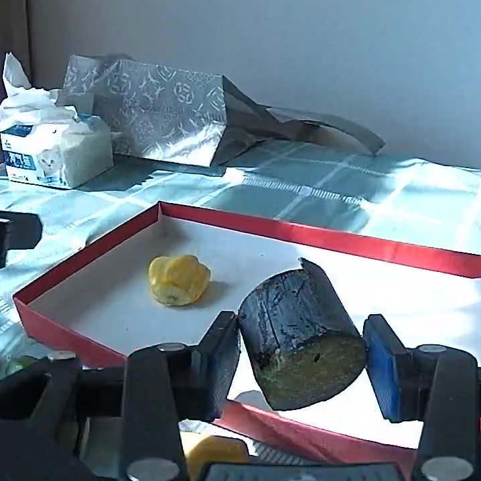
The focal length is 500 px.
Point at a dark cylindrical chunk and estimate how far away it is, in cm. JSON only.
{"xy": [299, 334], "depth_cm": 11.9}
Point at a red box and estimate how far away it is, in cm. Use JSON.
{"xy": [326, 236], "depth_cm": 40.7}
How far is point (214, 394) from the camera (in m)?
0.095
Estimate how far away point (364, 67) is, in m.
0.799
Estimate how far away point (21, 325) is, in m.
0.332
